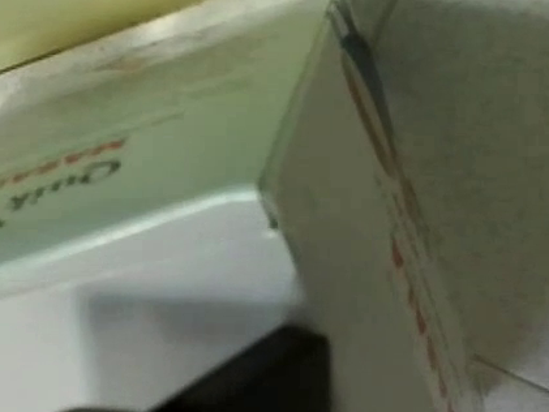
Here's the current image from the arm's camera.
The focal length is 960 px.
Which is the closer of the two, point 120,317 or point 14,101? point 120,317
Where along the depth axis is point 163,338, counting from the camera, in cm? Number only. 14.3
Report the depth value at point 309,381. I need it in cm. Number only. 13.2
